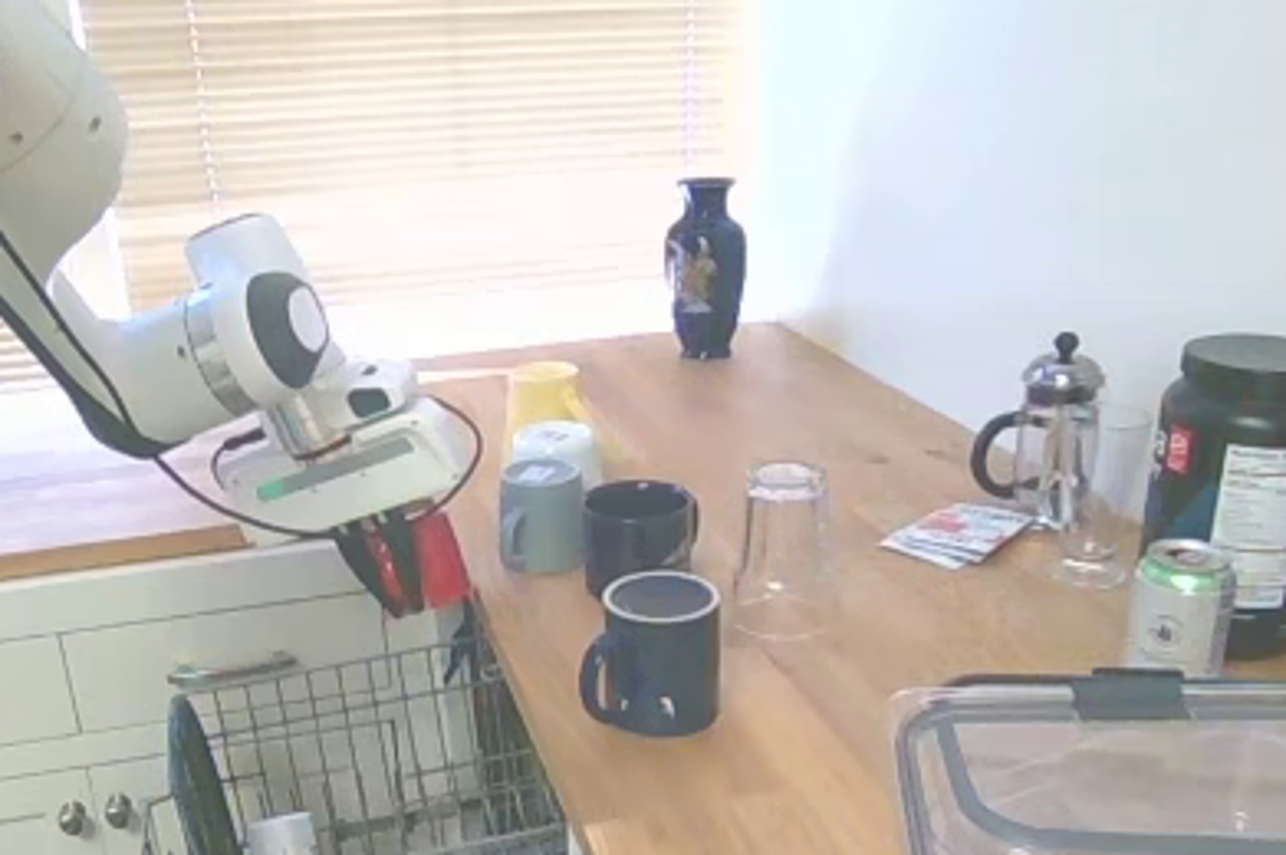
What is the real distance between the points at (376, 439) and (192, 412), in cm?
16.4
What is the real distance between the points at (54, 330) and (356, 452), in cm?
27.1
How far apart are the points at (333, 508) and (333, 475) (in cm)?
2.9
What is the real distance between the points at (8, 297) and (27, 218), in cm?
9.3
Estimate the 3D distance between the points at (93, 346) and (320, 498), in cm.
23.8
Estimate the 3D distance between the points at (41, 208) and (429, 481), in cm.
39.7
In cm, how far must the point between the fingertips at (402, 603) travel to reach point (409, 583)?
2.4
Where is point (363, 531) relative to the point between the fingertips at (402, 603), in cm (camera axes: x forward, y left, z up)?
-2.5, 3.1, 6.2
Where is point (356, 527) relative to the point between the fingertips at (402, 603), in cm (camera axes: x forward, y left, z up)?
-3.5, 3.5, 6.5
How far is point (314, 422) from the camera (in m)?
1.006
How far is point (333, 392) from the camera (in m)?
1.000
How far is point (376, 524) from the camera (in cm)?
107.0
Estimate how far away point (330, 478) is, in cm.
105.1
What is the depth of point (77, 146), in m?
0.703
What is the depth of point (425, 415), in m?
1.018
